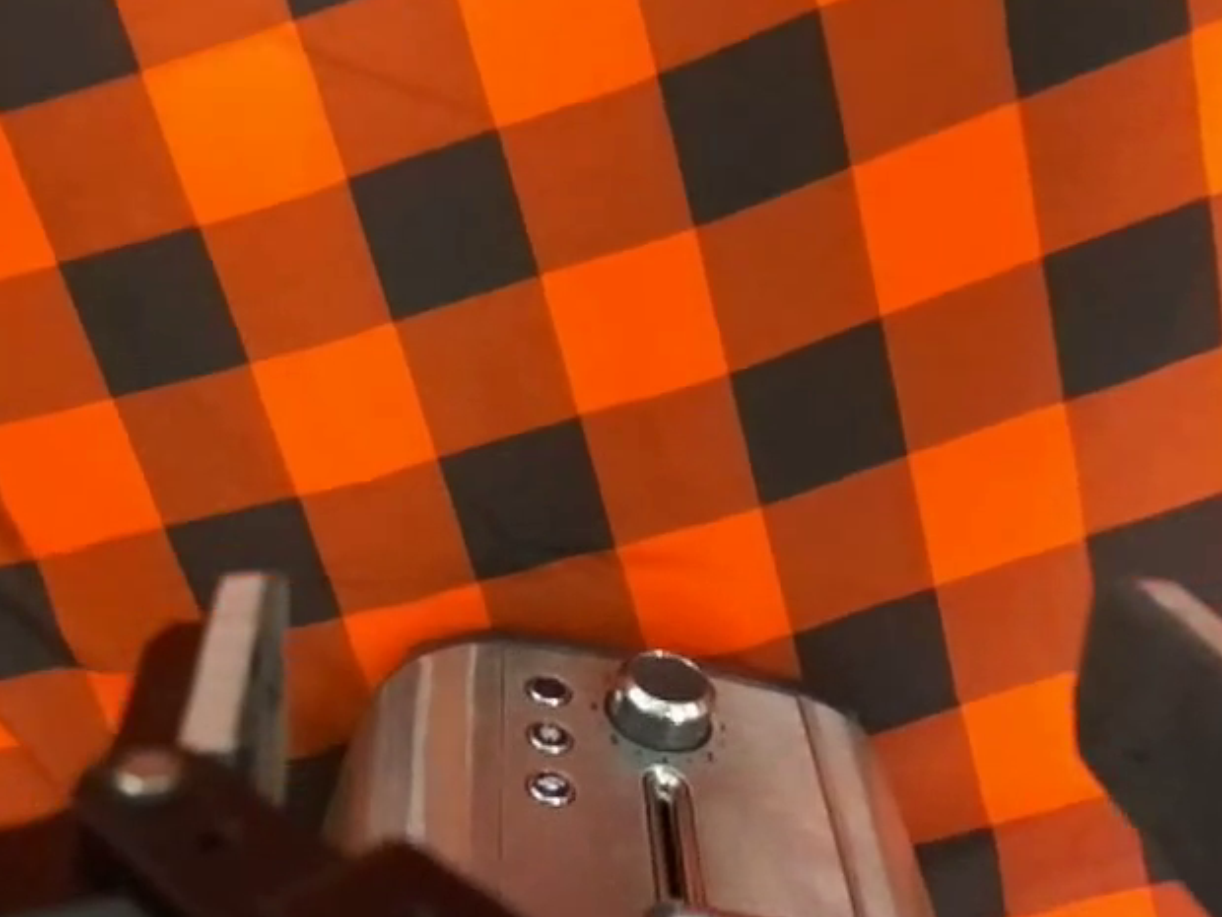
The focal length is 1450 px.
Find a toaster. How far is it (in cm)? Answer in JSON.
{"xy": [633, 787], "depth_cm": 35.0}
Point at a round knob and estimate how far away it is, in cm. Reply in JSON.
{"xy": [661, 685], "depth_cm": 36.6}
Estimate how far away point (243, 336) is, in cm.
38.6
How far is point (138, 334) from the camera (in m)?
0.389
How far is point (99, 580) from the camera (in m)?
0.415
